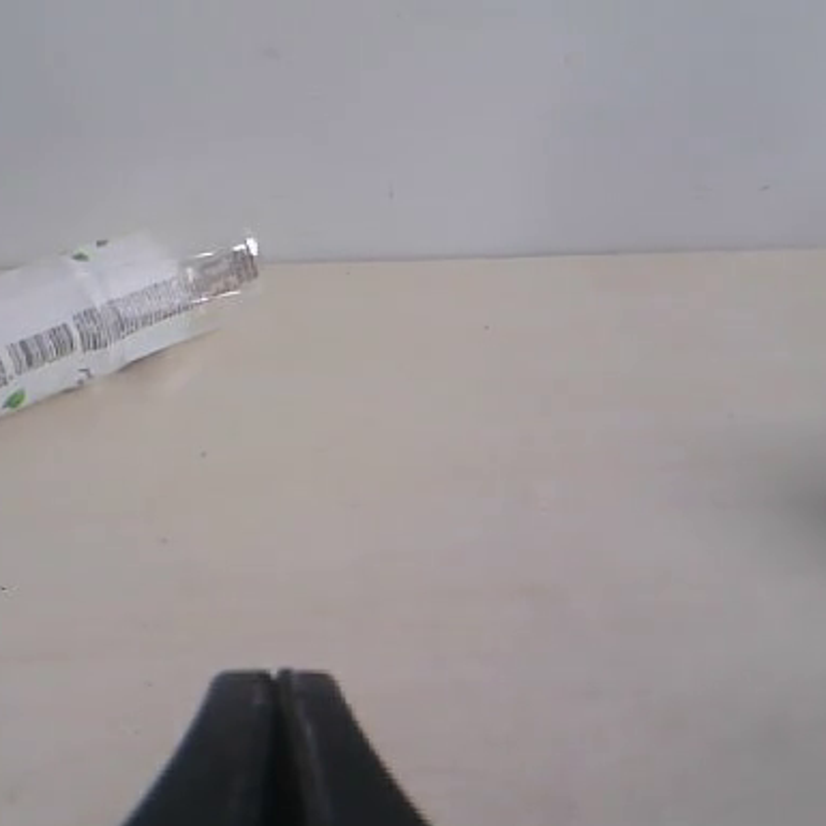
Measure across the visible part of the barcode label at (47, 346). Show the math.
Physical span ≈ 3.0 cm
Opposite edges: (12, 361), (72, 336)
Span in the image = √((72 − 12)² + (361 − 336)²) = 65 px
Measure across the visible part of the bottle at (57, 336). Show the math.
Physical span ≈ 6.0 cm
Opposite edges: (30, 263), (76, 386)
Span in the image = √((76 − 30)² + (386 − 263)²) = 131 px
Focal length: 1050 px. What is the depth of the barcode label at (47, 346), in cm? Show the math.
Distance from the camera = focal length × physical span / span in the image = 1050 × 3.0 / 65 = 48.5 cm
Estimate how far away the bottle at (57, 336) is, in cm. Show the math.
Distance from the camera = focal length × physical span / span in the image = 1050 × 6.0 / 131 = 48.1 cm
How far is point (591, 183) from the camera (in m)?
0.650
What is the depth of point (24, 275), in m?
0.489
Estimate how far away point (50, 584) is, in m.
0.432
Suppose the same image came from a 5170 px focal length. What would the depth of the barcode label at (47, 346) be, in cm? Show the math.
Distance from the camera = focal length × physical span / span in the image = 5170 × 3.0 / 65 = 238.6 cm
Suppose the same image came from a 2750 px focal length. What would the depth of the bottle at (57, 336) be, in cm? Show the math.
Distance from the camera = focal length × physical span / span in the image = 2750 × 6.0 / 131 = 126.0 cm
